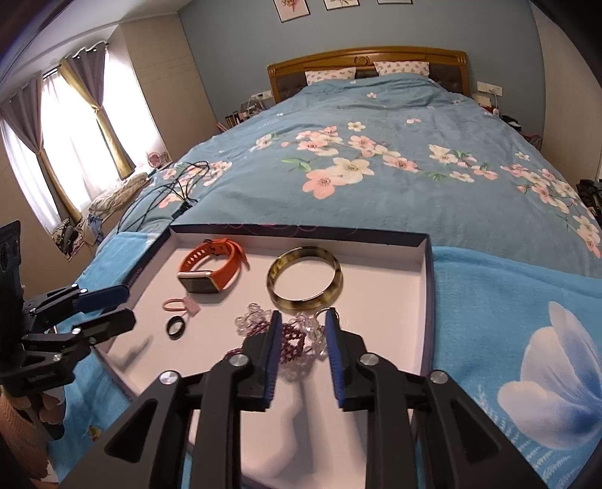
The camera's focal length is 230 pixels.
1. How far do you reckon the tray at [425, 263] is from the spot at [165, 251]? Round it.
11 in
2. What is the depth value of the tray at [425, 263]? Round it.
6 in
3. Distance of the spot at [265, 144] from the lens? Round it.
26 in
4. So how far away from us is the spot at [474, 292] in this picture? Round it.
5 in
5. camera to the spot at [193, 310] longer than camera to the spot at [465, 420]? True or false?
True
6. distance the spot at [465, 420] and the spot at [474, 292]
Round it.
5 in
